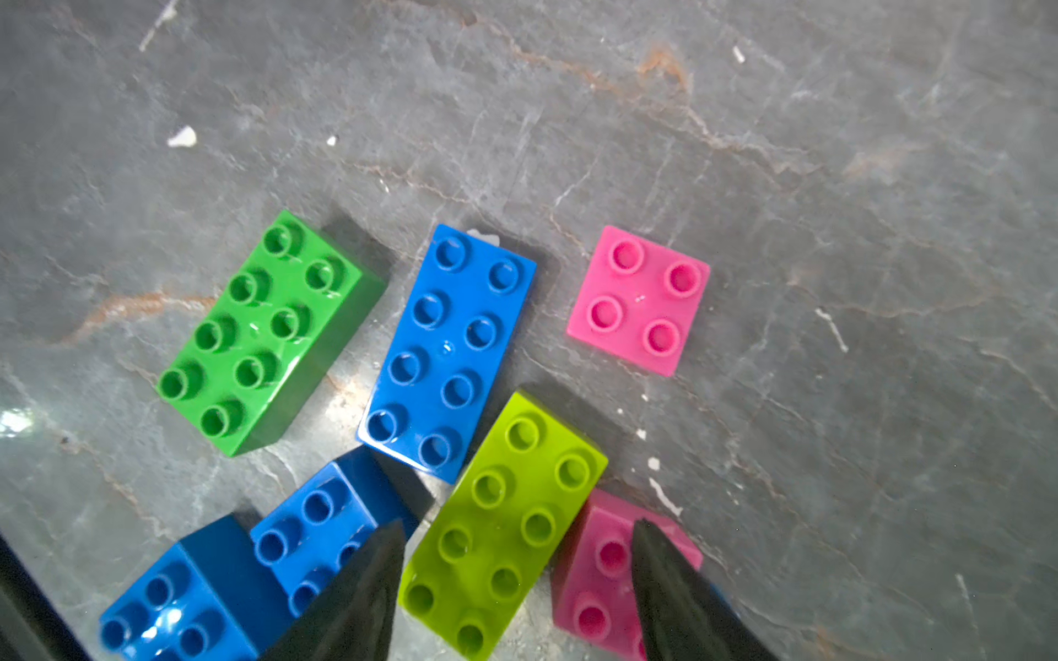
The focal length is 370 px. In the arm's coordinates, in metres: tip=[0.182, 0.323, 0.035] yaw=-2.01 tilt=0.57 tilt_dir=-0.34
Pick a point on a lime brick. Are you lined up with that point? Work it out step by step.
Lime brick: pixel (499, 503)
Spot straight below the gripper: (523, 529)
Error right in the picture ≈ -0.007 m
Error up in the picture ≈ 0.008 m
Picture right, in the arm's axes = (cos(yaw), sin(yaw)) = (cos(-2.01), sin(-2.01)) = (-0.425, -0.905)
Picture up, in the arm's axes = (-sin(yaw), cos(yaw)) = (0.905, -0.425)
Move = error right · picture right + error up · picture up = -0.007 · (-0.425, -0.905) + 0.008 · (0.905, -0.425) = (0.010, 0.003) m
New position = tip + move = (0.182, 0.323) + (0.010, 0.003) = (0.192, 0.326) m
Length of the move = √(0.010² + 0.003²) = 0.010 m
Lined up (within 0.02 m)? 0.010 < 0.02, so yes
